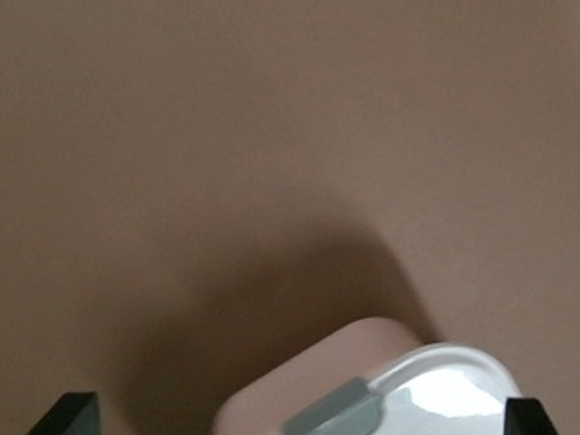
Query: Tell me the distance from the viewpoint to the surface at (x=36, y=432). In millimeters, please.
Result: 137 mm
Query: how far is the surface at (x=450, y=62) from the surface at (x=131, y=191) in real life
In millimeters, please.
Result: 268 mm
Query: Any idea how far the surface at (x=179, y=411) is from the surface at (x=306, y=45)? In millimeters, please.
Result: 318 mm
Query: distance from the surface at (x=52, y=195) to the surface at (x=36, y=432)? In millimeters, please.
Result: 418 mm
